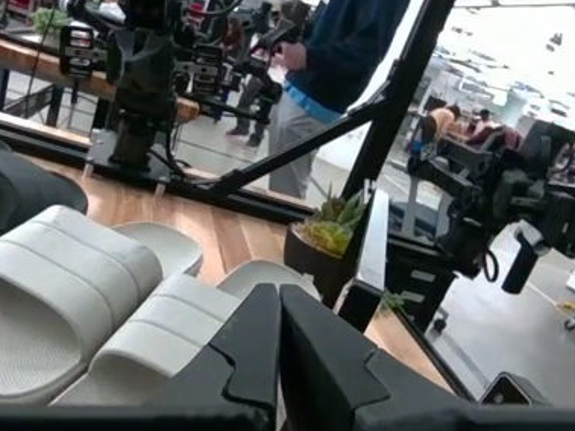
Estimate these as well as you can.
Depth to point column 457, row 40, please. 468.8 centimetres.
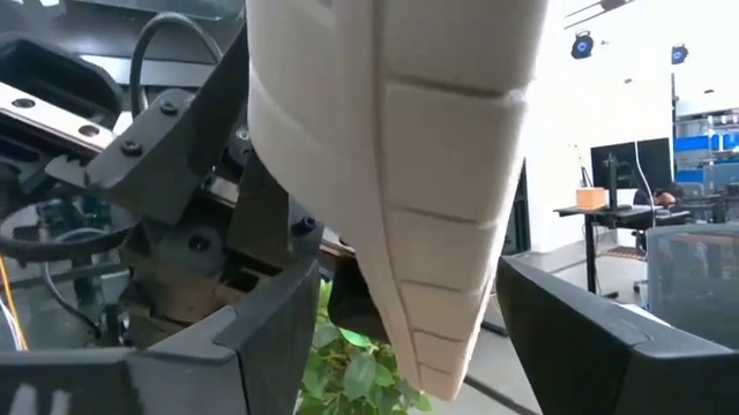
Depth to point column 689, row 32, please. 422.0 centimetres.
